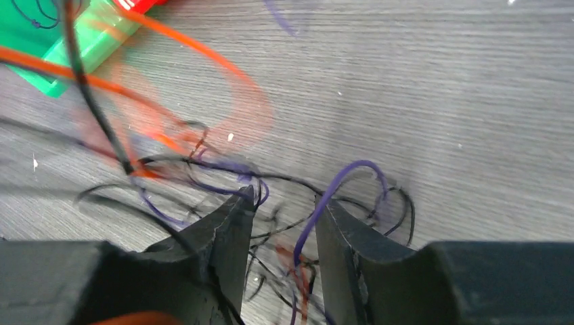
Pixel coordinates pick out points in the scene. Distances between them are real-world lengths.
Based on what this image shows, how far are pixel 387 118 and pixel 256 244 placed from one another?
111mm

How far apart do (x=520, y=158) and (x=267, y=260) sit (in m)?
0.145

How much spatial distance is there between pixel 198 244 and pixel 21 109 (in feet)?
1.399

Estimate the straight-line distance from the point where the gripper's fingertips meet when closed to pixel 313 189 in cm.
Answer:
3.2

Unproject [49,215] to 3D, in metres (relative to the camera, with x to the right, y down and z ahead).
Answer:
(-0.253, 0.055, 0.307)

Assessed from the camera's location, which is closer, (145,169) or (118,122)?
(145,169)

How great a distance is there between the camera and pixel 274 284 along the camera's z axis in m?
0.181

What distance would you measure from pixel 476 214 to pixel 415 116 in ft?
0.184

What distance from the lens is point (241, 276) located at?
0.121 m

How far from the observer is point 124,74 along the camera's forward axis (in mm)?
272

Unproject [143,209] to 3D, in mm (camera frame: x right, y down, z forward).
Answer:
(-121, 38, 242)

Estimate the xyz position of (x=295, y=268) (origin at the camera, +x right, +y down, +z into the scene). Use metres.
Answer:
(0.004, 0.063, 0.176)

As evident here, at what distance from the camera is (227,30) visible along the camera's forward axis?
8.63 inches

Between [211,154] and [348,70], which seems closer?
[348,70]

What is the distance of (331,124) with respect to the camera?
0.175m

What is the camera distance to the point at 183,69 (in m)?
0.237

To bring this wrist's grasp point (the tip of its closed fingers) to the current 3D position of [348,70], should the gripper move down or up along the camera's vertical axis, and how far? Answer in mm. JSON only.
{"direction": "up", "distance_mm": 72}

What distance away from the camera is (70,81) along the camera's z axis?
10.46 inches

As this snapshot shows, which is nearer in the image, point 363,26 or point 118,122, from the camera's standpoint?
point 363,26

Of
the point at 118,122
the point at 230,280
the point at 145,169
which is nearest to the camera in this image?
the point at 230,280

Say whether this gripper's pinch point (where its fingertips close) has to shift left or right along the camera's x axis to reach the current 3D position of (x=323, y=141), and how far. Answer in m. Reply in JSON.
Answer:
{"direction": "right", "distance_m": 0.024}

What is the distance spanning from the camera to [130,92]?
0.265 m

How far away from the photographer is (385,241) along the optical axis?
83 millimetres

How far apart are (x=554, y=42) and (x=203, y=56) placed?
21.2 cm

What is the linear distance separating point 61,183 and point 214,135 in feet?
0.679

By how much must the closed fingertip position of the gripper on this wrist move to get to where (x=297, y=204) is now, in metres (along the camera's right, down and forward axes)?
(0.008, 0.008, 0.030)

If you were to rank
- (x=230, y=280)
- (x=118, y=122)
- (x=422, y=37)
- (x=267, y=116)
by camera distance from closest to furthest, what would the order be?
(x=230, y=280)
(x=422, y=37)
(x=267, y=116)
(x=118, y=122)
